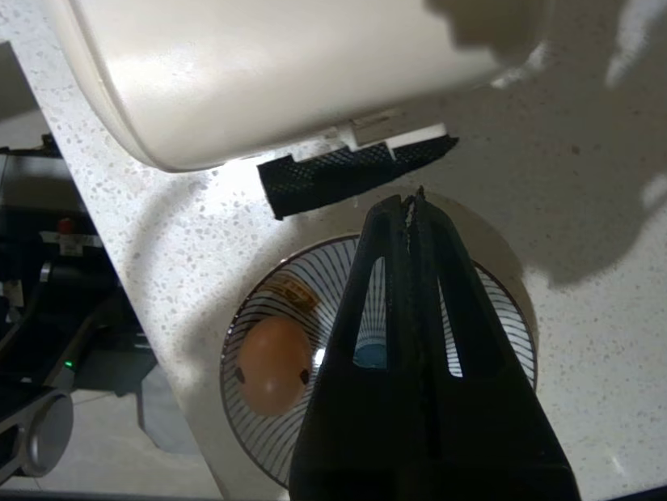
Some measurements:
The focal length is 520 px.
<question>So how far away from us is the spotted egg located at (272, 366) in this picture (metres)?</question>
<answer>The spotted egg located at (272, 366) sits about 0.286 m away.</answer>
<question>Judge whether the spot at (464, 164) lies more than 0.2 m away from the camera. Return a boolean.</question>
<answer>True</answer>
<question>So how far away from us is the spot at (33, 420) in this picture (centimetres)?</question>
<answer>70.8 cm or so.</answer>
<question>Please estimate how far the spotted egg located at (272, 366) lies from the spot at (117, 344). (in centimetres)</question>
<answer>Straight line: 89.3 cm.</answer>
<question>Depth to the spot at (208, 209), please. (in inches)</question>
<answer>Somewhere near 12.0 in.</answer>
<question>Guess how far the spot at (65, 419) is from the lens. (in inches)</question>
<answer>Close to 30.5 in.</answer>
